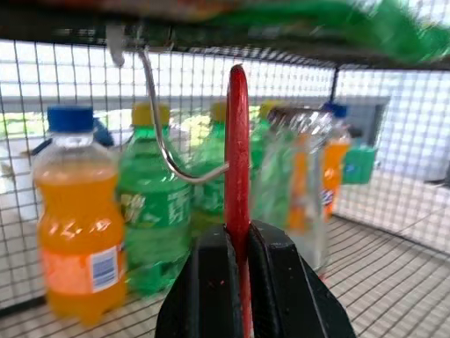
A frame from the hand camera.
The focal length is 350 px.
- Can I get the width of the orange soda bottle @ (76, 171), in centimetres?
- 5.7 cm
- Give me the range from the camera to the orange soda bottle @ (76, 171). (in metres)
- 0.231 m
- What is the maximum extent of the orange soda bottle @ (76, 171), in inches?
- 6.4 in
